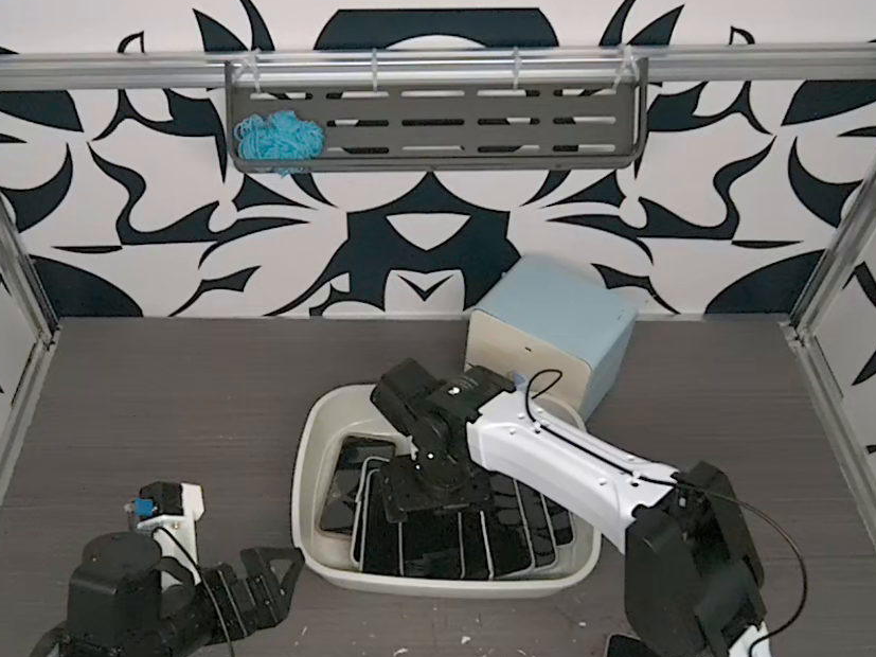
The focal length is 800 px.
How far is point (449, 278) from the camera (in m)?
1.209
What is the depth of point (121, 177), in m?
1.075
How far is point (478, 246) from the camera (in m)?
1.162
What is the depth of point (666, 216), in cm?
113.3
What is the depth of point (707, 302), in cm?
125.1
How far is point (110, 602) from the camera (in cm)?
55.4
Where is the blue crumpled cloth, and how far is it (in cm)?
(282, 141), 92.2 cm
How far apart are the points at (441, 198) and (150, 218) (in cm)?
40.6
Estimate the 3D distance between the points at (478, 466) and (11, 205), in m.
0.788
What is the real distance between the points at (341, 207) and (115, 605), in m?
0.712
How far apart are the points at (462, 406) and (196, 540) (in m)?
0.257
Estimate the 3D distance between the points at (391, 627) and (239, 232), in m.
0.587
